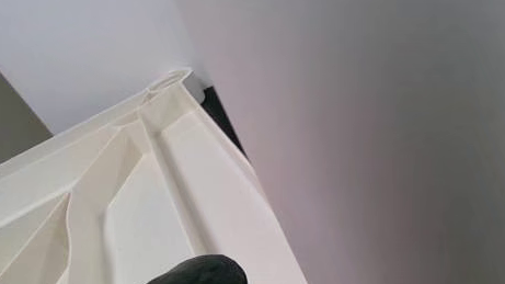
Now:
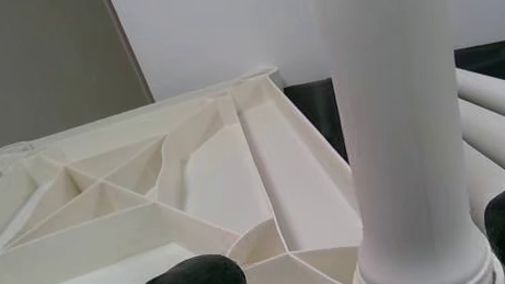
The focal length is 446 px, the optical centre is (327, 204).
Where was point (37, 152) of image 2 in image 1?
out of view
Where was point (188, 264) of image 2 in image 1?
on the gripper
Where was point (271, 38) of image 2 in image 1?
[174, 33]
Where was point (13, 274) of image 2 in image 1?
out of view
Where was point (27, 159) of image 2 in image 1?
out of view
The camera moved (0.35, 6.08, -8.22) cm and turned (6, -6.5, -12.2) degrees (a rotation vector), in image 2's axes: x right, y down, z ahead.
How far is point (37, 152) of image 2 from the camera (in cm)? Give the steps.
Same point in image 1: out of view, so can't triangulate
Depth ~ 46.6 cm
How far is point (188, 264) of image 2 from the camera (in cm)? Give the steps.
Same point in image 1: it moves with the camera, so can't triangulate
Depth ~ 8.9 cm
